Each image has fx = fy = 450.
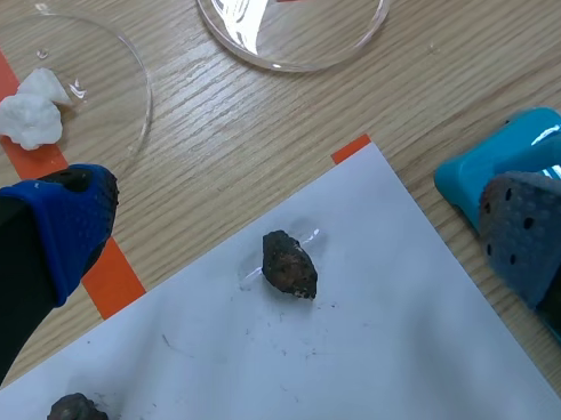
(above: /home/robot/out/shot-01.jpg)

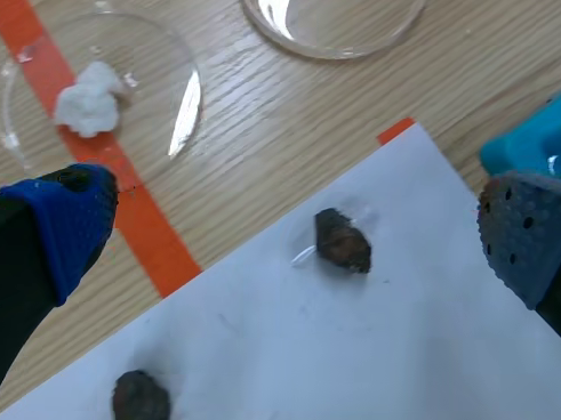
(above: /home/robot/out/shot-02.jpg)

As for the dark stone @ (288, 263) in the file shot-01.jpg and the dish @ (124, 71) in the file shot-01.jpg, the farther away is the dish.
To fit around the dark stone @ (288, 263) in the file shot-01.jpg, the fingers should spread 1.9 centimeters.
